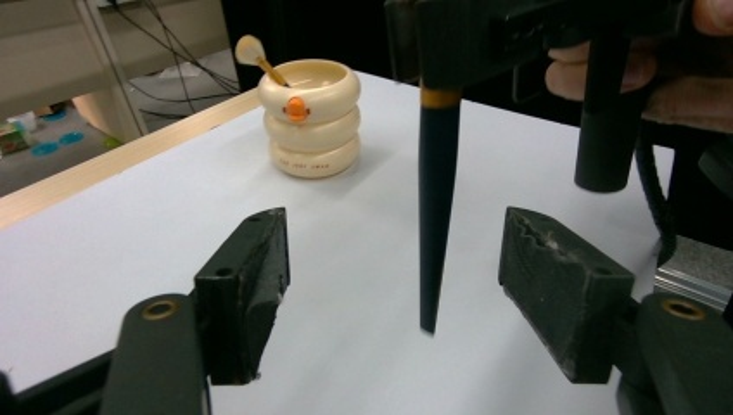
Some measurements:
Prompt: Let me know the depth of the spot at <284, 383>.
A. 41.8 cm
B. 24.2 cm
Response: B

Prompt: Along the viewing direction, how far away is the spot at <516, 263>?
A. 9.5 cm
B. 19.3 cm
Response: A

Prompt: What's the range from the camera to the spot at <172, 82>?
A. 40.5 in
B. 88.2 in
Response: B

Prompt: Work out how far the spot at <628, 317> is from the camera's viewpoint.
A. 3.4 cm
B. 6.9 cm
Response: B

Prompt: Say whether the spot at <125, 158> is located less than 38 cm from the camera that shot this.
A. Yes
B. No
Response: B

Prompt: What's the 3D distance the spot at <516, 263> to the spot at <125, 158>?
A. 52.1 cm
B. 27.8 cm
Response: A

